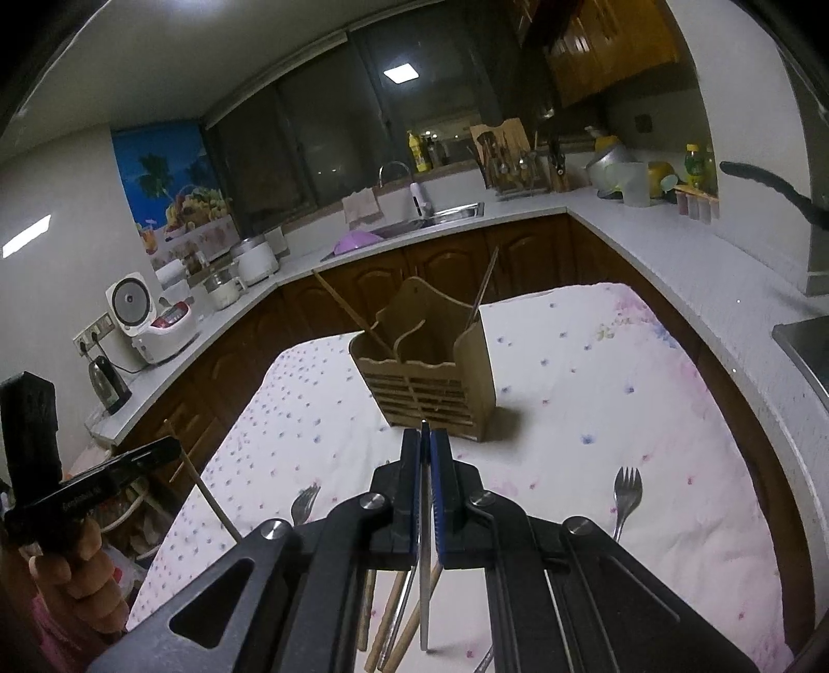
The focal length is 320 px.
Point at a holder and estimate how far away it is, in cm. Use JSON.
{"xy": [430, 377], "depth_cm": 34.0}
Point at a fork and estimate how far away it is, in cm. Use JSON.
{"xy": [626, 495], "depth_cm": 23.9}
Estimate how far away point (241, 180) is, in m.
1.889
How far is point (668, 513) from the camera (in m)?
0.201
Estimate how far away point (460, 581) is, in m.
0.233
